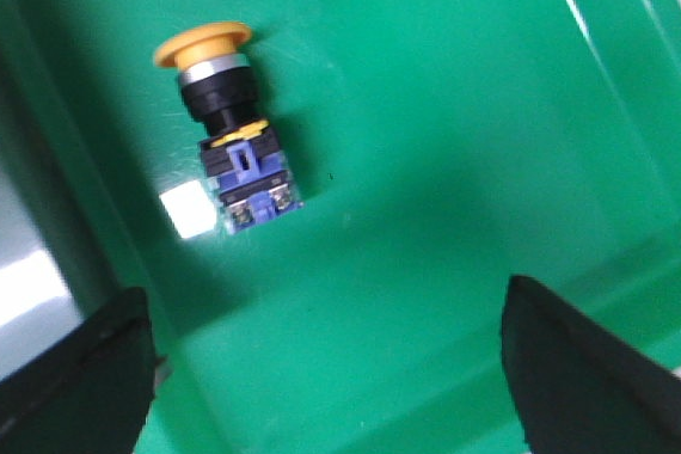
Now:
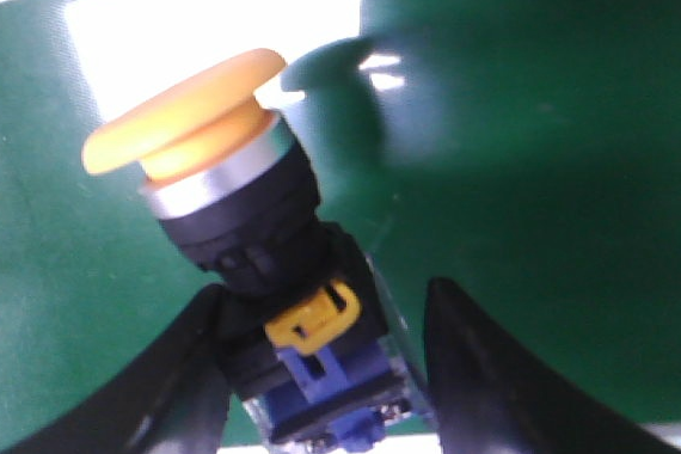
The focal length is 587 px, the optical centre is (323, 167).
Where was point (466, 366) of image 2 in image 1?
on the gripper
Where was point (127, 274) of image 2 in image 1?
out of view
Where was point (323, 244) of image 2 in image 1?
moved
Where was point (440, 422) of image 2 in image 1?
on the gripper
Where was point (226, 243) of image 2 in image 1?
moved
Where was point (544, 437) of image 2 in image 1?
on the gripper
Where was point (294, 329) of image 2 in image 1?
moved
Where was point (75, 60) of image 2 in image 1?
out of view
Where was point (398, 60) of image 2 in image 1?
out of view
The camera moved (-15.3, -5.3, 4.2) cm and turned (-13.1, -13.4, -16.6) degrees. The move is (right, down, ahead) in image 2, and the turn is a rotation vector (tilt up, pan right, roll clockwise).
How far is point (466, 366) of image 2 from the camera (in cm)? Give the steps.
Match in image 1: it moves with the camera, so can't triangulate
Estimated depth ≈ 8.7 cm
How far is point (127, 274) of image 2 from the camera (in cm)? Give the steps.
Match in image 1: out of view, so can't triangulate
Estimated depth ≈ 18.7 cm
